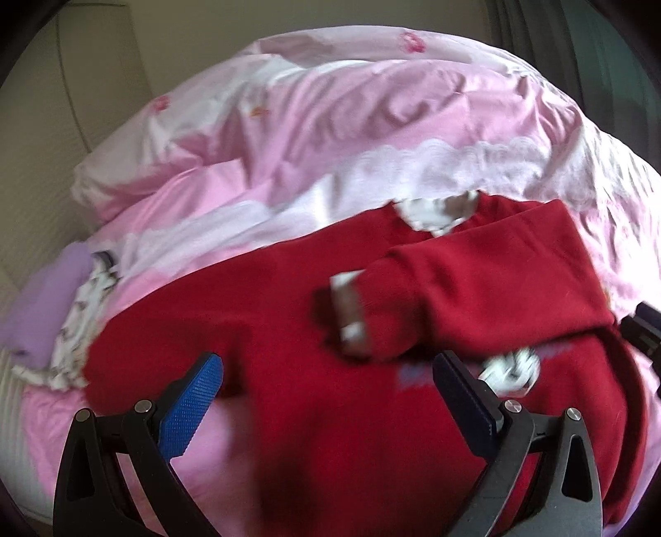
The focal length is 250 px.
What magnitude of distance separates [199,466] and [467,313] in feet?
0.75

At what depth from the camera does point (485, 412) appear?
0.06 meters

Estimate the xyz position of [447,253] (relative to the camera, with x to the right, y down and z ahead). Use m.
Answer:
(0.101, -0.022, 0.195)

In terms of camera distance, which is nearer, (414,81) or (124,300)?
(124,300)

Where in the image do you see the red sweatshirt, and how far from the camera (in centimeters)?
(289,331), 18.8 centimeters

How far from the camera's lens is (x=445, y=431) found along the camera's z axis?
4.78 inches

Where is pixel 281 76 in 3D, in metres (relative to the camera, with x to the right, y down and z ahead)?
(-0.086, -0.388, 0.362)

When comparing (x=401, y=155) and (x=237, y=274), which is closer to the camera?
(x=237, y=274)

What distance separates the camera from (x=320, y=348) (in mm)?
180

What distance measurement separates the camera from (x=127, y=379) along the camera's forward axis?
0.17m

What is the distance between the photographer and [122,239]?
364 millimetres

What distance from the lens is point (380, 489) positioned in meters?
0.10

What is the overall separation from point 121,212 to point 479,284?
28.07 inches

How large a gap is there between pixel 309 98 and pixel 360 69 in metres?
0.11

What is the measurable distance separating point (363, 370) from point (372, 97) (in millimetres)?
403

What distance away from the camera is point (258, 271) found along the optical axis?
23.9 cm

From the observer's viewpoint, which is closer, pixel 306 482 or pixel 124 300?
pixel 306 482

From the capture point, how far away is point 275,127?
37.6 cm
